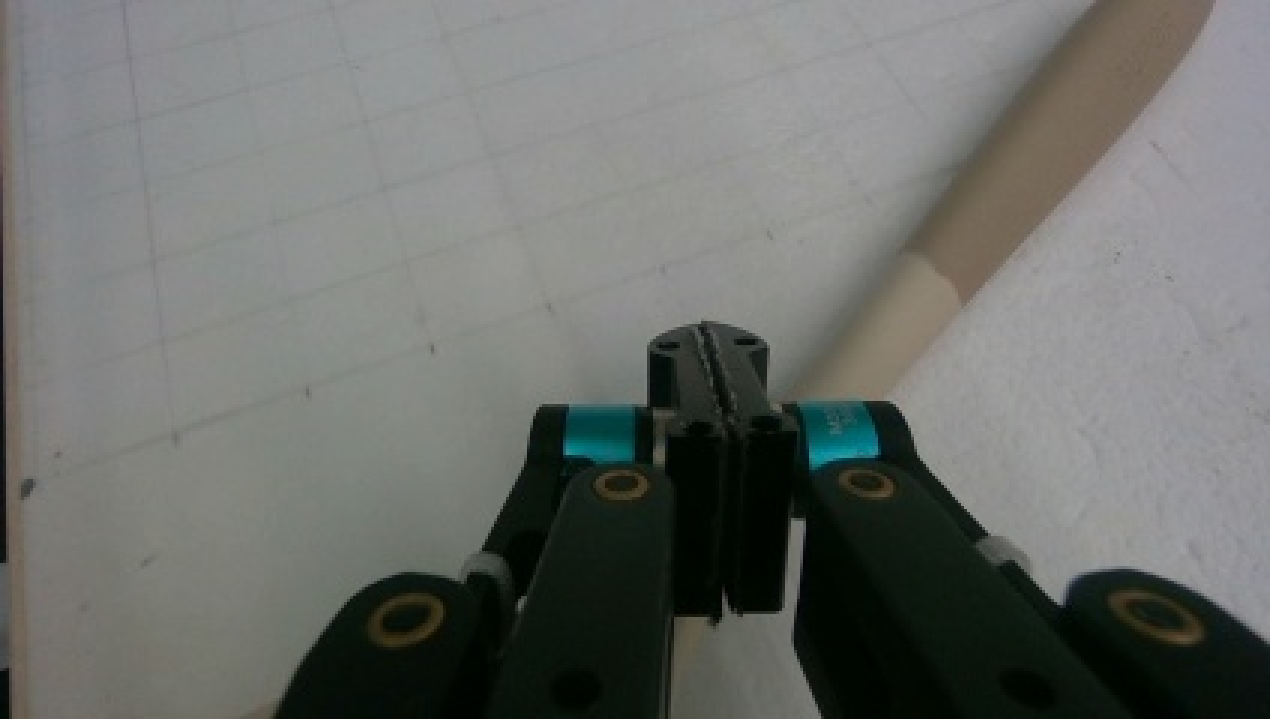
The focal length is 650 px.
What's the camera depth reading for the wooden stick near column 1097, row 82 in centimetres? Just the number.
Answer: 14.6
